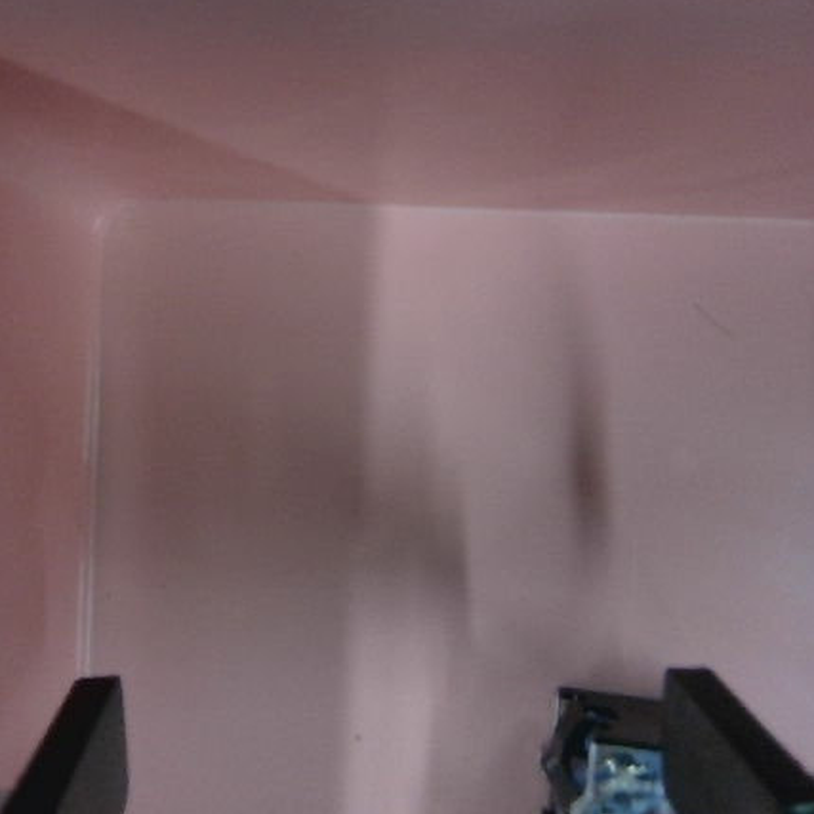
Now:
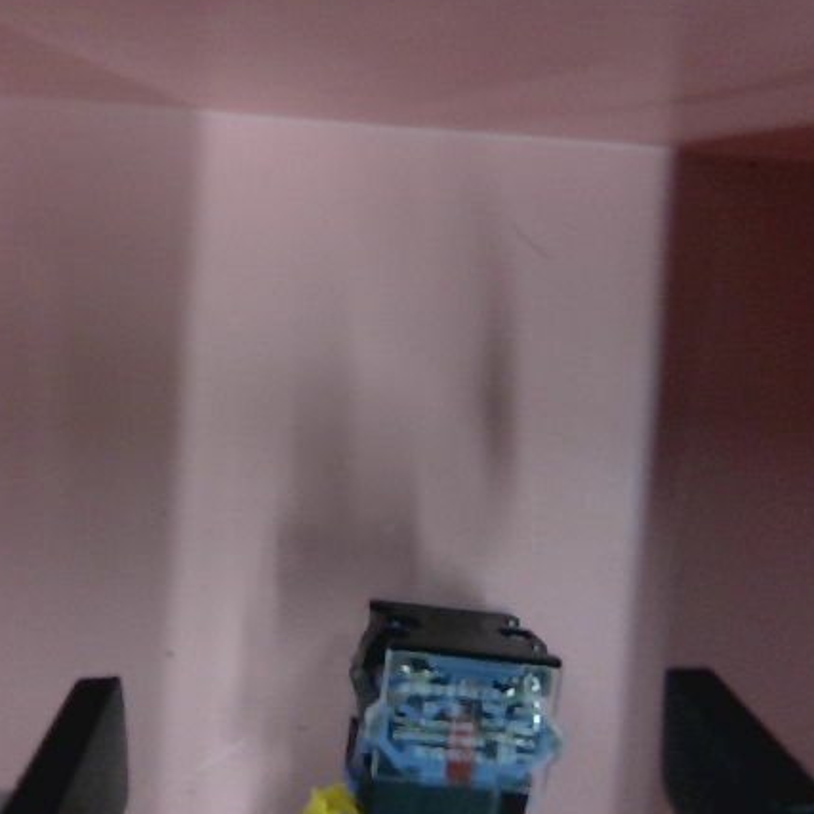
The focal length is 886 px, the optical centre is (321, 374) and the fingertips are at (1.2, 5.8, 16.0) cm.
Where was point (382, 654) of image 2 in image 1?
[581, 746]
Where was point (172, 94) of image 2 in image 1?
[350, 192]
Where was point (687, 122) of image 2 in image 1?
out of view
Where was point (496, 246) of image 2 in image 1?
[679, 328]
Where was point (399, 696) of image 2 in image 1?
[606, 792]
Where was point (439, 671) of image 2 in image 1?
[646, 768]
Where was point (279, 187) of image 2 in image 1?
[454, 276]
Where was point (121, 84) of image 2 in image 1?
[304, 186]
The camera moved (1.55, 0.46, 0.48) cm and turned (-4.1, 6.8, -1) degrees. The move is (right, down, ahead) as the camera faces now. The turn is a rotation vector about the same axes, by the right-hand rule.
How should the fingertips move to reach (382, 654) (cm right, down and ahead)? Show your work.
Match in image 1: (581, 746)
Lens distortion: small
Corrected for the turn = (581, 746) rotated by (4.1, -6.8, 1) degrees = (459, 668)
Disparity in x = 459 - 382 = 77 px
Pixels from centre = 459 - 321 = 138 px
Depth = (focal length · move right - pixels from centre · move ahead) / disparity = (886 · 1.55 - 138 · 0.48) / 77 = (1373.3 - 66.24) / 77 = 1307.06 / 77 = 17.0 cm
Right of the camera = (x - centre x) · depth / focal length = (382 - 321) · 17.0 / 886 = 1.2 cm
Down from the camera = (y - centre y) · depth / focal length = (654 - 374) · 17.0 / 886 = 5.4 cm
Offset = (right, down, depth) - fingertips = (1.2, 5.4, 17.0) - (1.2, 5.8, 16.0) = (0.0, -0.4, 1.0) cm
If I closed now, would that point be between the fingertips? maybe
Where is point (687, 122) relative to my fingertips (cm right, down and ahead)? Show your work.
Match in image 1: out of view, so can't triangulate
Estimated depth ≈ 16.6 cm
Right of the camera = (x - centre x) · depth / focal length = (687 - 321) · 16.6 / 886 = 6.9 cm
Down from the camera = (y - centre y) · depth / focal length = (122 - 374) · 16.6 / 886 = -4.7 cm
Offset = (right, down, depth) - fingertips = (6.9, -4.7, 16.6) - (1.2, 5.8, 16.0) = (5.7, -10.5, 0.6) cm
If I closed now, would that point be between the fingertips? no
